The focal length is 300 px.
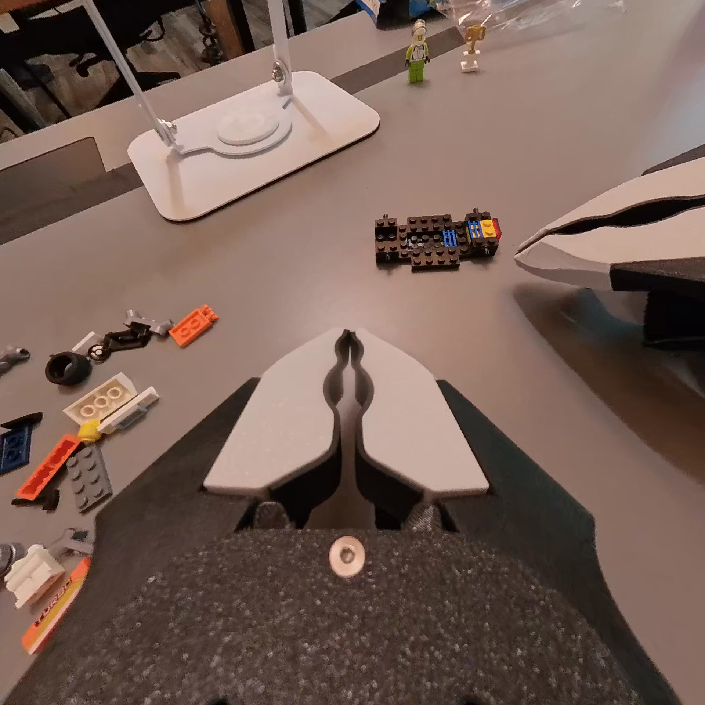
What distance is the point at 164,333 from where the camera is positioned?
0.641 ft

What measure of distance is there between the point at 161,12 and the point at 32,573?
173.1 centimetres

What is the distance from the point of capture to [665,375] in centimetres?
15.6

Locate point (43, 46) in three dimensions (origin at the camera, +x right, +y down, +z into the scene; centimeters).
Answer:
(-112.7, -111.7, 108.1)

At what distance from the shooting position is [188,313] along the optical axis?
206 mm

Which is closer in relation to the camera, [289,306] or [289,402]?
[289,402]

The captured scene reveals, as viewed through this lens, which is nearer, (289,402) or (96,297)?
(289,402)

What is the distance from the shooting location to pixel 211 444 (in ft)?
0.24

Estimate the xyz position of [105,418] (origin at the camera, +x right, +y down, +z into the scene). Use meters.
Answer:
(-0.146, 0.039, 0.175)

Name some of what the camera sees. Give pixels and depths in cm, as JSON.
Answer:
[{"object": "grey table", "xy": [496, 152], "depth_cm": 25.3}]

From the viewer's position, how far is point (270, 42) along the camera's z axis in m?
2.17

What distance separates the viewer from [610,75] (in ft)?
0.95

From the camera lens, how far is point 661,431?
0.473ft

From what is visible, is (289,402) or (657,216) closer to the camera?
(289,402)

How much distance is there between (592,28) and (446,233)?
14.82 inches

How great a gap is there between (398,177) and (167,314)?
0.698ft

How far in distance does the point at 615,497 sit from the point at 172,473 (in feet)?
0.58

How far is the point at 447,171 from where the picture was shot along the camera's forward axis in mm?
248
